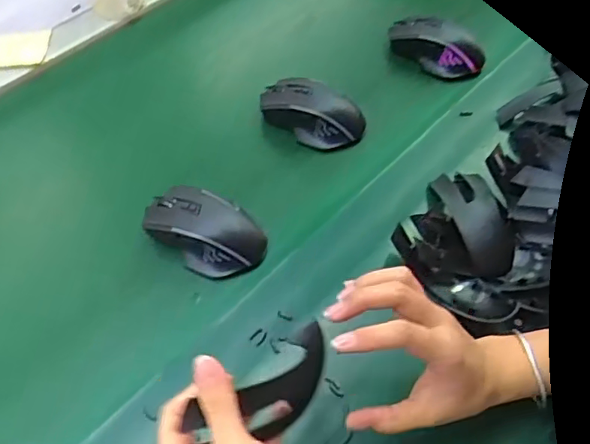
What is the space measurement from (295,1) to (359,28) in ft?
0.456

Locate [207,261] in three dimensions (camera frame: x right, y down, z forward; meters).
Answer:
(-0.080, 0.036, 0.520)

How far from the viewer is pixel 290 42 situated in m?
0.904

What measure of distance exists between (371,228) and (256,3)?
1.403 feet

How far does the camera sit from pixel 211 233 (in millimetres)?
510

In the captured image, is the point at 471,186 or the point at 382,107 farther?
the point at 382,107

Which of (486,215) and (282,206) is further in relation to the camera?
(282,206)

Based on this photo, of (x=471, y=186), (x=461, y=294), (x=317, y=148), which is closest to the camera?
(x=461, y=294)

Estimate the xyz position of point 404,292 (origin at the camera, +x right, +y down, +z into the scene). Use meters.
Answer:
(0.067, 0.043, 0.351)

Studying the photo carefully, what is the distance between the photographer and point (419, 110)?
0.646 metres

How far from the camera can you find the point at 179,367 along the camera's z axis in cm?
45.8

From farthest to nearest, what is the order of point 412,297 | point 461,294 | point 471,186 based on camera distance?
point 471,186
point 461,294
point 412,297

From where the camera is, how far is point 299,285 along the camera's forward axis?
51.8 centimetres

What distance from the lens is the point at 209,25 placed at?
810 millimetres

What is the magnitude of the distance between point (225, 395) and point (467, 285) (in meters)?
0.259

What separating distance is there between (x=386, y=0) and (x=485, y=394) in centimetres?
71.6

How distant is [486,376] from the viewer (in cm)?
38.5

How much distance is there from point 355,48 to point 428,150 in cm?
43.0

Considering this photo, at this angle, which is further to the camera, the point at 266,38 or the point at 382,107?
the point at 266,38

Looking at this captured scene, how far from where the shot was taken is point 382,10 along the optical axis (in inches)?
36.82

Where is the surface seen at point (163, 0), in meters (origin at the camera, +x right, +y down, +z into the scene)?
(-0.182, -0.305, 0.790)

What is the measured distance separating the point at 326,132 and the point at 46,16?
1.845ft

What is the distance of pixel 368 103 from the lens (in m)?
0.642
